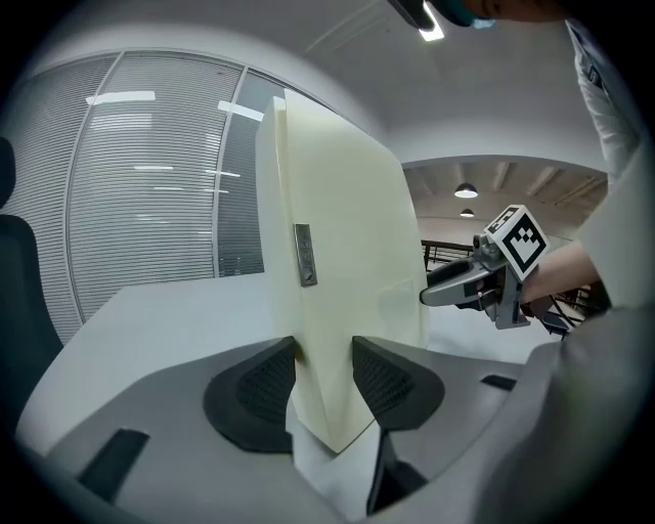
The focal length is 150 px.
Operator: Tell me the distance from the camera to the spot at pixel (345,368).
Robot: 10.2 cm
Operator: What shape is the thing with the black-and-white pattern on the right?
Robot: It is shaped like a cube.
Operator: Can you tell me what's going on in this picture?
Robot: A wide-angle view from a gripper shows its dark fingers around a pale upright object on a white table, with another hand-held gripper to the right and window blinds in the background.
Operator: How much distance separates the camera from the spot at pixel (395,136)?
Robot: 182.3 cm
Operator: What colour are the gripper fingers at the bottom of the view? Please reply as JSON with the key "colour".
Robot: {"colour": "black"}
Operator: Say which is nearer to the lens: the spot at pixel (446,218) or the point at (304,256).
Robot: the point at (304,256)
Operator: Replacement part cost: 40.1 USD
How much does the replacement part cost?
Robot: The replacement part costs 40.1 USD.
